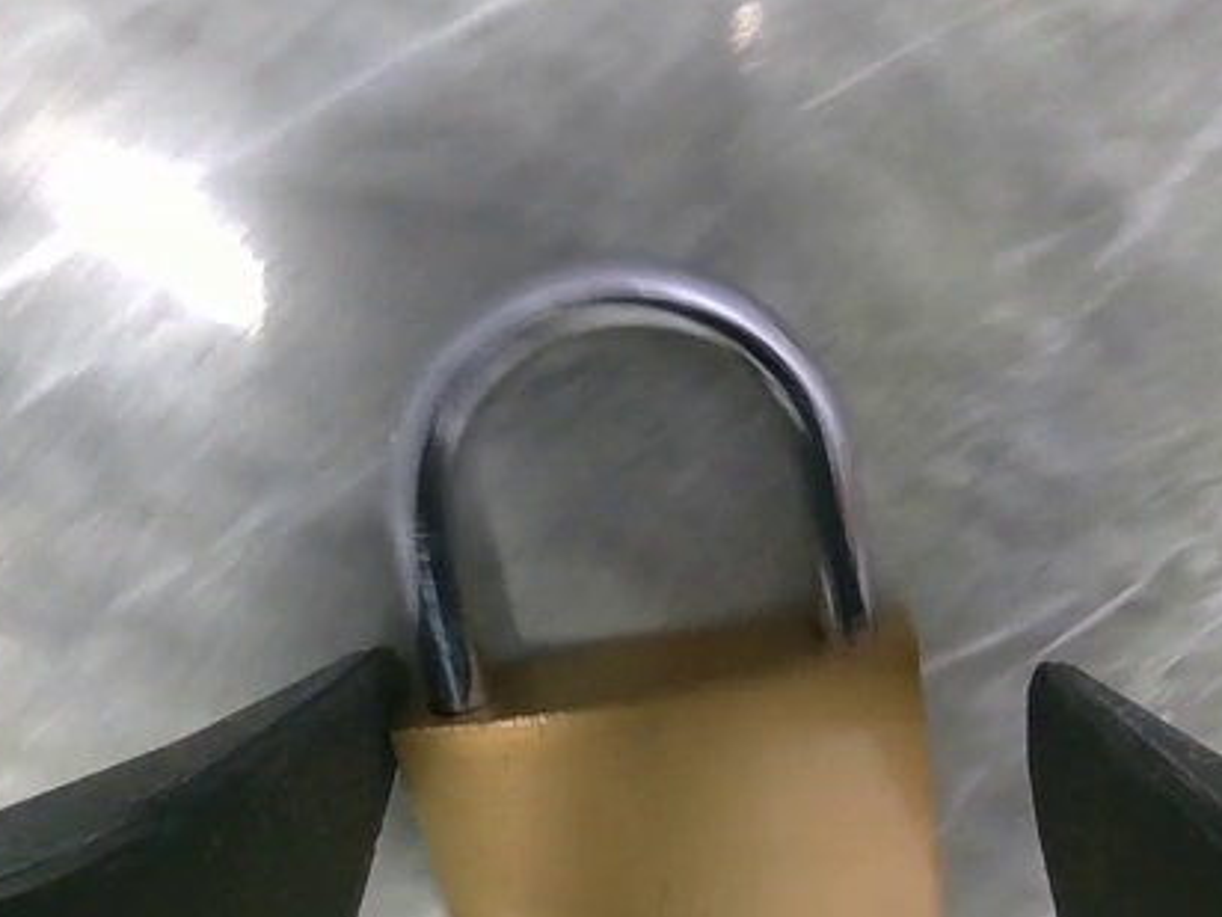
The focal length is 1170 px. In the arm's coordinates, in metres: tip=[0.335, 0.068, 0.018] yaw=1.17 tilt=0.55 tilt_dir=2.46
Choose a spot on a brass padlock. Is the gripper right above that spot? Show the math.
Brass padlock: at (674, 835)
Where the gripper would land: (712, 682)
Offset right in the picture ~ -0.007 m
Offset up in the picture ~ -0.018 m
Picture right, in the arm's axes = (cos(yaw), sin(yaw)) = (cos(1.17), sin(1.17)) = (0.390, 0.921)
Picture up, in the arm's axes = (-sin(yaw), cos(yaw)) = (-0.921, 0.390)
Move = offset right * picture right + offset up * picture up = -0.007 * (0.390, 0.921) + (-0.018) * (-0.921, 0.390) = (0.014, -0.013) m
Goal = tip + move = (0.335, 0.068) + (0.014, -0.013) = (0.349, 0.055) m
Distance to move = sqrt(0.014**2 + (-0.013)**2) = 0.019 m
Lined up (within 0.02 m)? 0.019 < 0.02, so yes
